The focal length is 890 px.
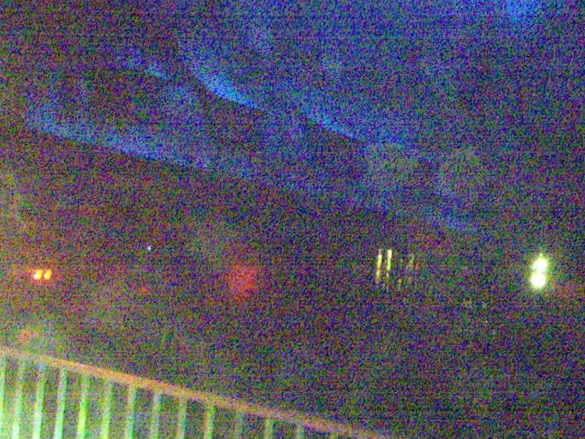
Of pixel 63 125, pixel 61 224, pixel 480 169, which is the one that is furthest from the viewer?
pixel 480 169

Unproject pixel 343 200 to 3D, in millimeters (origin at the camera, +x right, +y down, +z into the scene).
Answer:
(963, -315, 16333)

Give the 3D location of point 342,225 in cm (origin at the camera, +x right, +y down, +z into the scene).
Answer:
(99, 15, 1741)

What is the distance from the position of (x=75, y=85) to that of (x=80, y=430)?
7.41 metres

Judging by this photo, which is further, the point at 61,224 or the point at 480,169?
the point at 480,169

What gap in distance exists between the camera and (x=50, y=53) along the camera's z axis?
11.8m

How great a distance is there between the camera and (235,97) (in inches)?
1003

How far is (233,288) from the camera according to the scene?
12663mm

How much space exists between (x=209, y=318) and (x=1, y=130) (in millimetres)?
4464

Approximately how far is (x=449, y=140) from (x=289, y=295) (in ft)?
28.3

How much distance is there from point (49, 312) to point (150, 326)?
2.65 metres

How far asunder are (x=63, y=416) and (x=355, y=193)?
648 centimetres

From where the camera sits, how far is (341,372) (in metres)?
13.6

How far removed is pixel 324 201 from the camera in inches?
714

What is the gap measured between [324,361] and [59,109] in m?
8.30

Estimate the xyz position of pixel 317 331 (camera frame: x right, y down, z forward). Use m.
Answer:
(0.37, 1.58, 12.82)

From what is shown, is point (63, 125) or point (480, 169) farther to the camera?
point (480, 169)

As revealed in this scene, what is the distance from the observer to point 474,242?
2687 cm

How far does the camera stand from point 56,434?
1267cm

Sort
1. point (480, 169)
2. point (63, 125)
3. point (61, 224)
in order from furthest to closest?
point (480, 169) > point (63, 125) > point (61, 224)

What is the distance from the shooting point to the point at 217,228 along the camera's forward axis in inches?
480

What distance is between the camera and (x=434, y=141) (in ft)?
75.9
